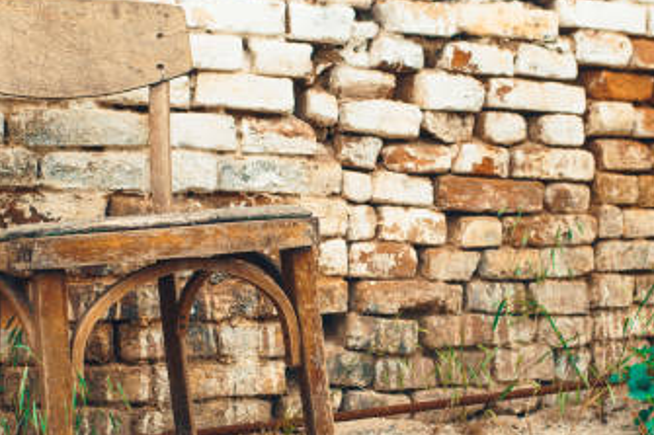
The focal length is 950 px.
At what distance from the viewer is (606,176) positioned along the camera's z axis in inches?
117

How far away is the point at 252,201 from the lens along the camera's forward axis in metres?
2.58

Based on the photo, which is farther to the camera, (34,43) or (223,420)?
(223,420)

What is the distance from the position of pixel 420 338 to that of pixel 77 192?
42.2 inches

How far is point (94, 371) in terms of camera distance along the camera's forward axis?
243 centimetres

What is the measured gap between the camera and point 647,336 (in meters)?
3.00

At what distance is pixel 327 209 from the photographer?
2.65m

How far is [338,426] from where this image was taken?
273 cm

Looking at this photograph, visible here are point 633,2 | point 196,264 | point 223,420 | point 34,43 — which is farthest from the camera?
point 633,2

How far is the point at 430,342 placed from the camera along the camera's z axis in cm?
278

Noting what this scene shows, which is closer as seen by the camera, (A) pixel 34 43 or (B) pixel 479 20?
(A) pixel 34 43

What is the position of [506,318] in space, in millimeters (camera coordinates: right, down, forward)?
(548, 310, 2861)

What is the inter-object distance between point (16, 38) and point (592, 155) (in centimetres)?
177

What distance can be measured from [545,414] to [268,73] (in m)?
1.33

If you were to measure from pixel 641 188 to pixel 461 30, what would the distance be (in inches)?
31.5

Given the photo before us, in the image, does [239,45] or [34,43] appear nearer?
[34,43]

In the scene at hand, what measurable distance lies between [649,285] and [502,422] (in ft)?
2.26

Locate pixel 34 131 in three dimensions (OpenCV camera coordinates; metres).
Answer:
(-0.73, -0.21, 2.38)

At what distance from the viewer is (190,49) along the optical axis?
89.9 inches

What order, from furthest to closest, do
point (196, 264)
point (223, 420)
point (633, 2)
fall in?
point (633, 2) > point (223, 420) > point (196, 264)

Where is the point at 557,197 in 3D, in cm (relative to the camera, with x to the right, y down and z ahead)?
(72, -6, 292)

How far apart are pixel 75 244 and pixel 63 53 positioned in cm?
73

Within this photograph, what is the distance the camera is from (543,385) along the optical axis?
9.56 ft
